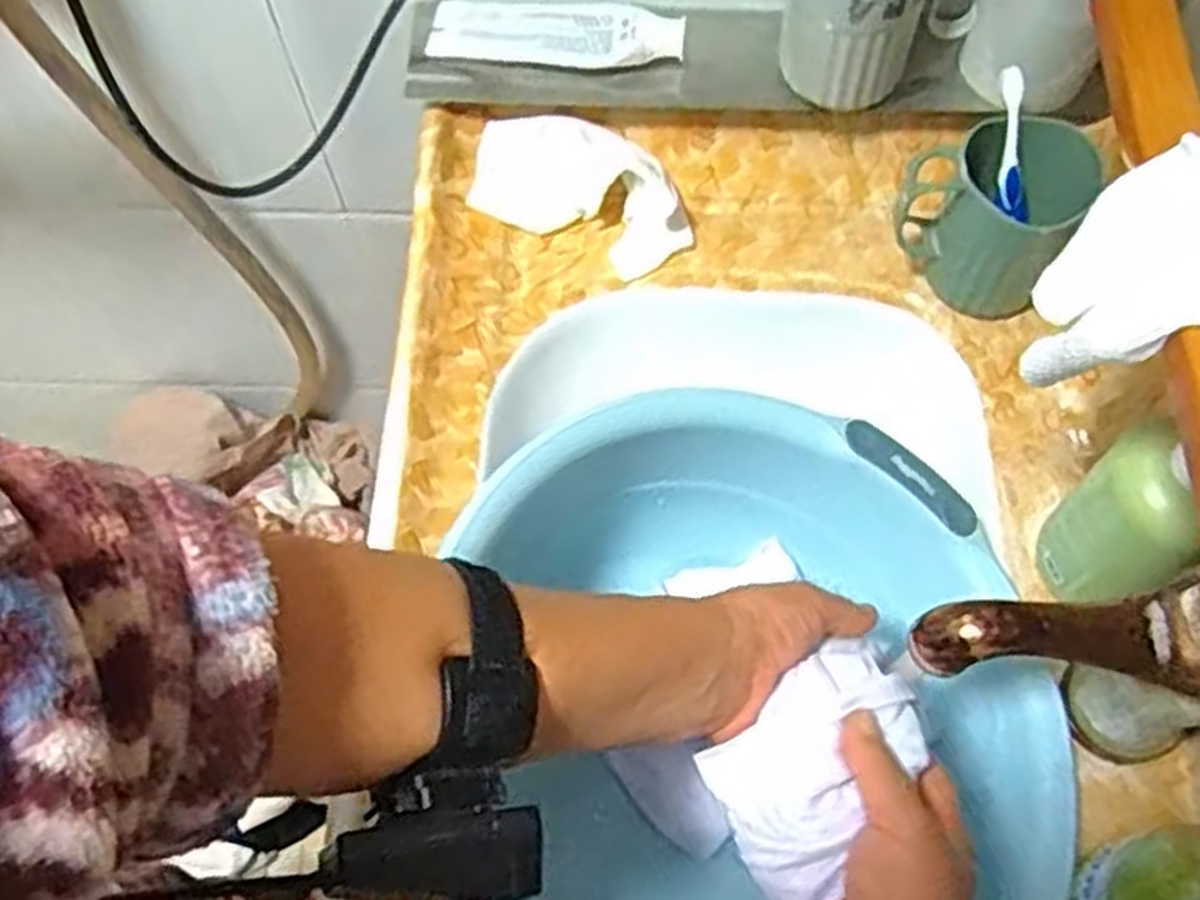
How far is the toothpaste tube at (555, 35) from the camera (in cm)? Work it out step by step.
Edge pixels: (427, 35), (684, 41)
Real size ≈ 17.1 cm
Size in pixels = √((684 − 427)² + (41 − 35)²) = 257 px
Focal length ≈ 1040 px
Depth = focal length × real size / size in pixels = 1040 × 17.1 / 257 = 69.2 cm
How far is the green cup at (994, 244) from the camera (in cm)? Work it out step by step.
Edge pixels: (898, 191), (1101, 191)
Real size ≈ 12.9 cm
Size in pixels = 1101 − 898 = 203 px
Depth = focal length × real size / size in pixels = 1040 × 12.9 / 203 = 66.1 cm
